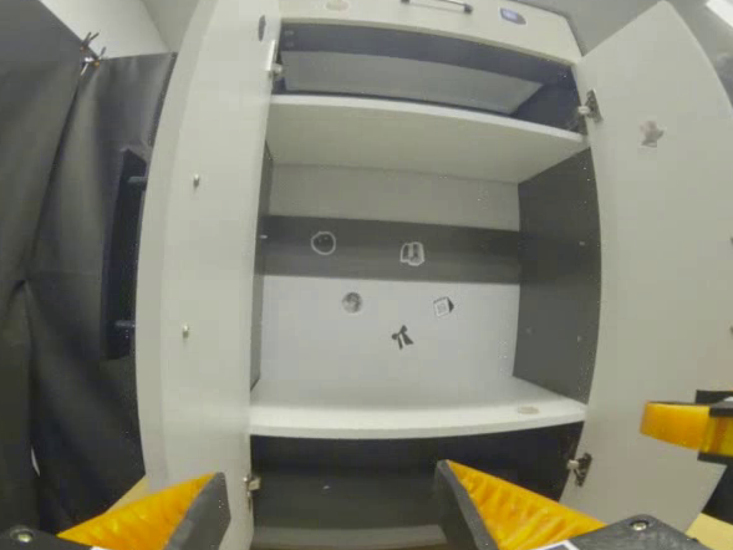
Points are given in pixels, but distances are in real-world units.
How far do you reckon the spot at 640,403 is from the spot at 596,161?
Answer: It's about 384 millimeters.
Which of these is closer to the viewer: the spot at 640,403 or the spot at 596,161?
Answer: The closer one is the spot at 640,403.
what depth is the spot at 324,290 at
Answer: Its depth is about 674 millimeters.
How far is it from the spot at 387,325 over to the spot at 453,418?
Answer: Close to 252 millimeters.
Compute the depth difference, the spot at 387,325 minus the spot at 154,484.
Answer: The gap is 533 millimeters.
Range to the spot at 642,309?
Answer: I'd estimate 408 millimeters.
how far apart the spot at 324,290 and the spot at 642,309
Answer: ~497 millimeters
